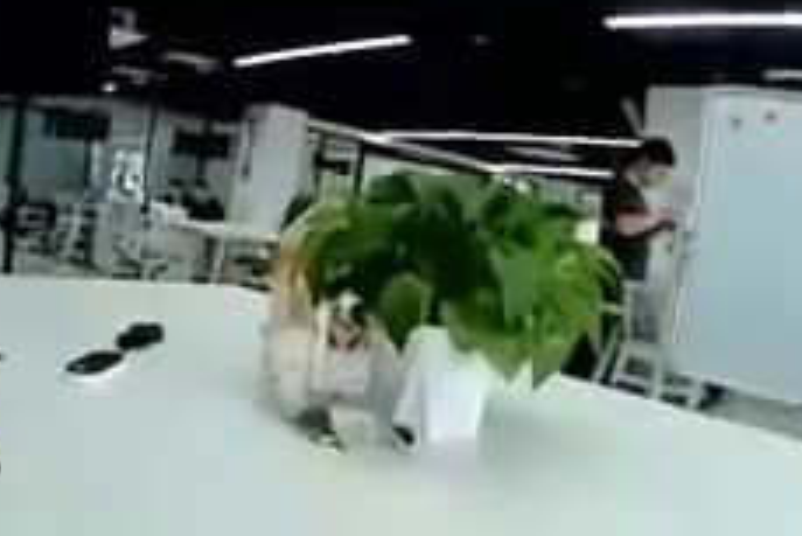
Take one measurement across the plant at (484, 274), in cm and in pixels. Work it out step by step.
Actual size: about 36.2 cm
Endpoints: (303, 226), (605, 306)
Size in the image = sqrt((605 - 303)^2 + (306 - 226)^2) = 312 px
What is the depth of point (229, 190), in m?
5.910
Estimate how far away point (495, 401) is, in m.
1.086
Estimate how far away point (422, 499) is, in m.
0.644
